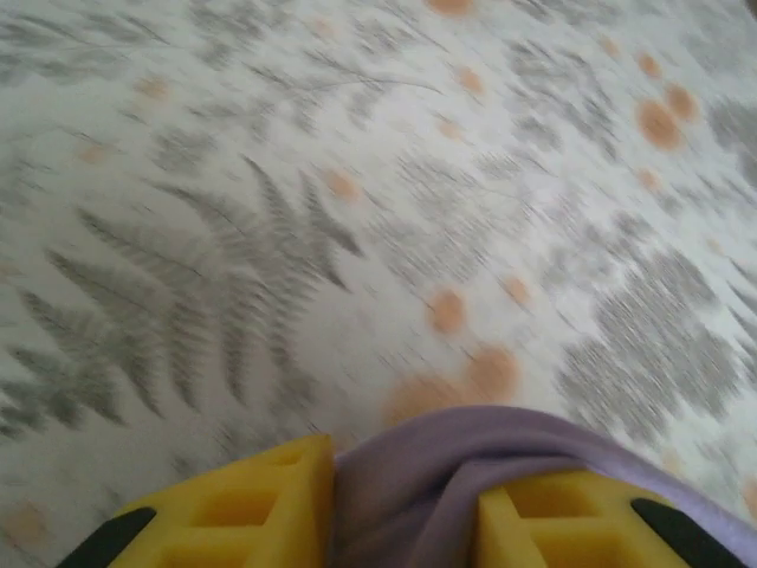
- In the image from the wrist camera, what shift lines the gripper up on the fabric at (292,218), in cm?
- 4.4 cm left and 0.6 cm up
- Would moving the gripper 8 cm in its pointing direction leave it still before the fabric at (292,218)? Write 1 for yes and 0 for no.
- 1
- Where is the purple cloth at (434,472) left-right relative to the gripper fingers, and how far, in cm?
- 0.8 cm right
